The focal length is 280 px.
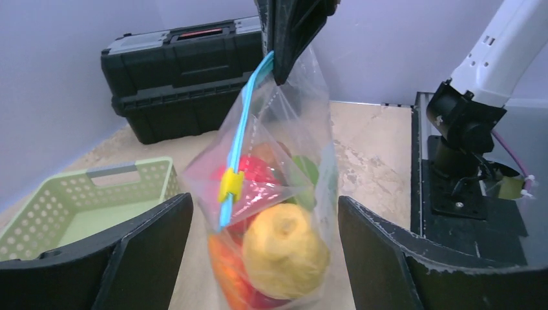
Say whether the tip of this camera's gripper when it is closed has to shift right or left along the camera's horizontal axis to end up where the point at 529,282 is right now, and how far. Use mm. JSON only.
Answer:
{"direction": "right", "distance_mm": 45}

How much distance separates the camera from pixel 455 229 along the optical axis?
38.2 centimetres

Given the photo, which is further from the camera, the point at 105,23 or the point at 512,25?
the point at 105,23

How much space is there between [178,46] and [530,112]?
0.734 metres

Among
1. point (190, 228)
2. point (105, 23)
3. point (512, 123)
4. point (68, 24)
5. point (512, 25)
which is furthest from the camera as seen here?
point (105, 23)

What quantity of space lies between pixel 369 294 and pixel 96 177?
48.6cm

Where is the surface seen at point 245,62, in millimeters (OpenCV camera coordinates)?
(-66, -193, 573)

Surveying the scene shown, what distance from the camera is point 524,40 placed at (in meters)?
0.314

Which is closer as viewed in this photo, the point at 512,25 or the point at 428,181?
the point at 512,25

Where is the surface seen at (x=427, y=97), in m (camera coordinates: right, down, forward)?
(0.364, -0.142, 0.672)

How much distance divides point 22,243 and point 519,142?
0.819m

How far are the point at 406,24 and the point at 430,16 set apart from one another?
0.047m

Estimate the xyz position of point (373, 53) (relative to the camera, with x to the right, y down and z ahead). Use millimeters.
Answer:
(233, -251, 677)

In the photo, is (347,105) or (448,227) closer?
(448,227)

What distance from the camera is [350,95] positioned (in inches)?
29.93

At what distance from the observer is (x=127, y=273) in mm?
85

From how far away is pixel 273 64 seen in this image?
21.1 cm

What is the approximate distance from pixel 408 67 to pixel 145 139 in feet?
2.120

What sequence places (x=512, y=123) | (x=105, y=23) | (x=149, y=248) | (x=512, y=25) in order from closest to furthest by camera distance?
(x=149, y=248) → (x=512, y=25) → (x=512, y=123) → (x=105, y=23)

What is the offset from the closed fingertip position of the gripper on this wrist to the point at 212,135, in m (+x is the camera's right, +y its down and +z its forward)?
(-0.143, -0.073, 0.503)

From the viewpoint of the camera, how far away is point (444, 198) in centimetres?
41.9

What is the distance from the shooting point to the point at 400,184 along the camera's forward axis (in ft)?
1.534

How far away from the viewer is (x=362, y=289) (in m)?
0.108

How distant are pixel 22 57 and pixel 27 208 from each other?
0.331m

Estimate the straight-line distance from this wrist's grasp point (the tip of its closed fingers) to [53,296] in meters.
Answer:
0.099

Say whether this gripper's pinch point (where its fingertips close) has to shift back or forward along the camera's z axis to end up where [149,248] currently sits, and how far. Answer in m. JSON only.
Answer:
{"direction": "back", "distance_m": 0.048}

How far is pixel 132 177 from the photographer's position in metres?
0.481
